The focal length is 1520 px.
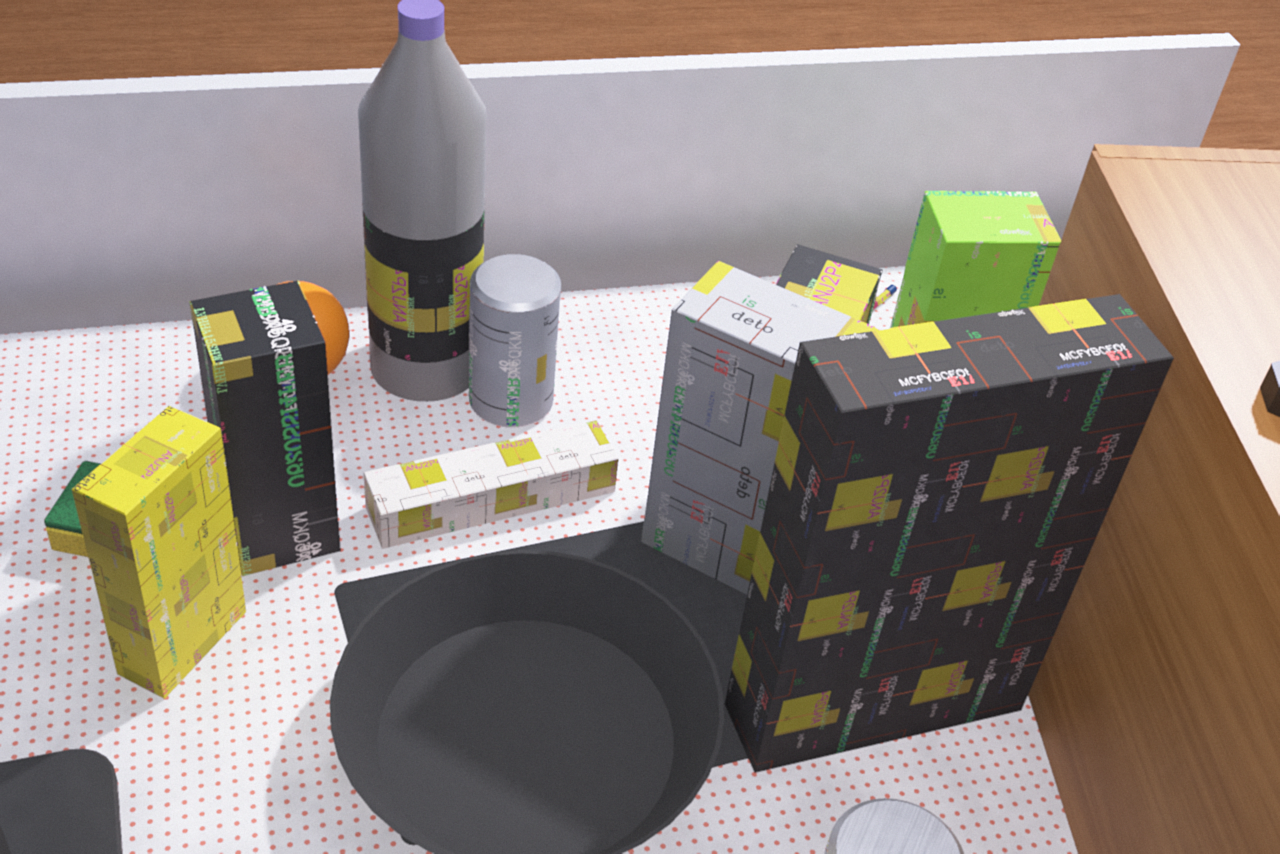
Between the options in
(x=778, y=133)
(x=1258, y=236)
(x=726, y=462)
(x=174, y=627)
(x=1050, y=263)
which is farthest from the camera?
(x=778, y=133)

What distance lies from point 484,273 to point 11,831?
48.3 cm

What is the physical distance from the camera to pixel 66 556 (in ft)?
3.388

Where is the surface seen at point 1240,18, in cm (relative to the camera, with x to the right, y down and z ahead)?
(123.3, -83.9, 311.1)

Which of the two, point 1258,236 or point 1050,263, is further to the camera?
point 1050,263

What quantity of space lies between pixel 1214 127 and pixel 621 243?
1.841 meters

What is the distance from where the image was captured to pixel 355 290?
51.40 inches

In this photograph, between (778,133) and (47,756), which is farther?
(778,133)

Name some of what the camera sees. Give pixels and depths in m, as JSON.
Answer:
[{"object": "pan", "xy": [526, 708], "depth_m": 0.969}]

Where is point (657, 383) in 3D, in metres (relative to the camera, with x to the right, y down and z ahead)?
(0.014, -0.035, 1.214)

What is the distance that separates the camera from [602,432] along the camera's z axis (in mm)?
1114

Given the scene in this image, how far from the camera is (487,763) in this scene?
3.073 ft

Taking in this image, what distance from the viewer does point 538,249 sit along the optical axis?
4.330 feet

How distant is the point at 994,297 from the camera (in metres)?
1.153

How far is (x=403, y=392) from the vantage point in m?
1.171

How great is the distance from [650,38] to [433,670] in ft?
6.770

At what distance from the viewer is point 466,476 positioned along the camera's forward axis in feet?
3.509

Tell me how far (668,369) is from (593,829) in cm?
28.9
